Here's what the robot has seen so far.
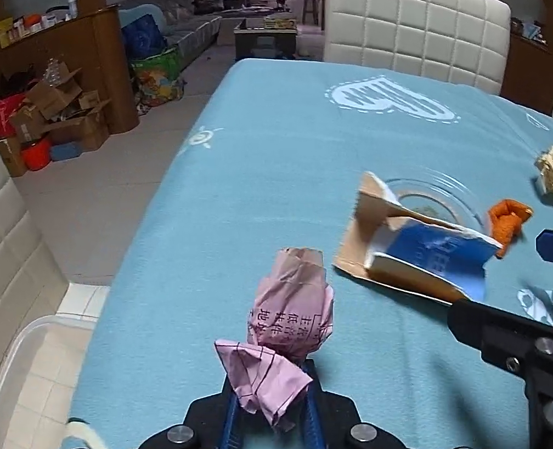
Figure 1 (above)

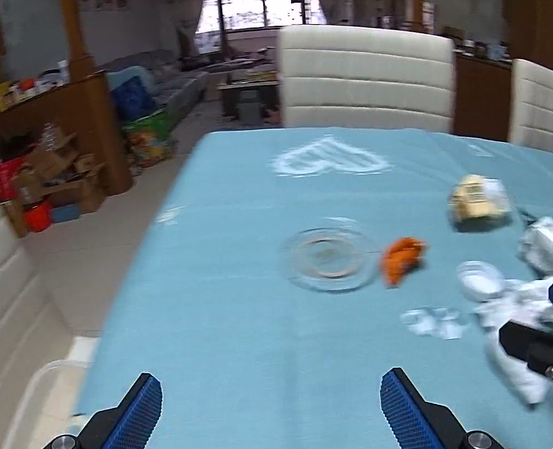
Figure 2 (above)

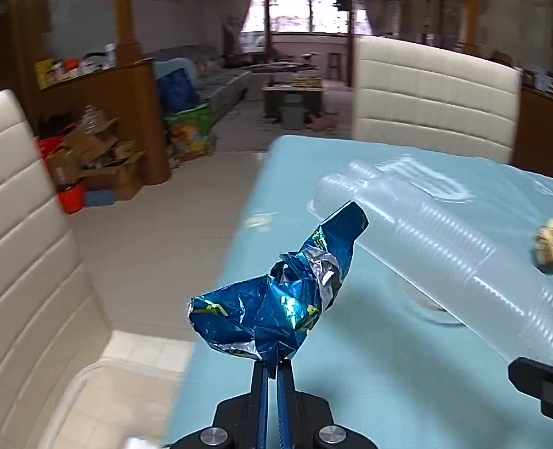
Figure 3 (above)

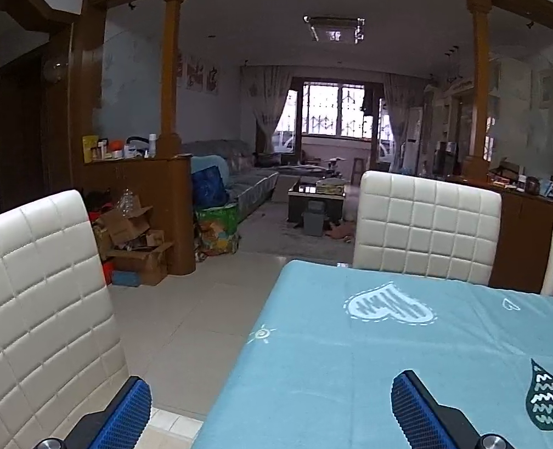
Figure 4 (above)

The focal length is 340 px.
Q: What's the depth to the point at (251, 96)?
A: I'd say 545.6 cm.
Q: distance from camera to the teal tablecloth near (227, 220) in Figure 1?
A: It's roughly 20.6 cm from the lens.
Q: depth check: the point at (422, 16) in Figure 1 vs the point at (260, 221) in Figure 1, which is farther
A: The point at (422, 16) in Figure 1 is the farther one.
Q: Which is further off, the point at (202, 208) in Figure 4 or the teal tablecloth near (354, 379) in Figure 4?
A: The point at (202, 208) in Figure 4 is farther.
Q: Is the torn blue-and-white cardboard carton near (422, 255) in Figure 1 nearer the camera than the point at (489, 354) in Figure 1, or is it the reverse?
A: Going with the point at (489, 354) in Figure 1.
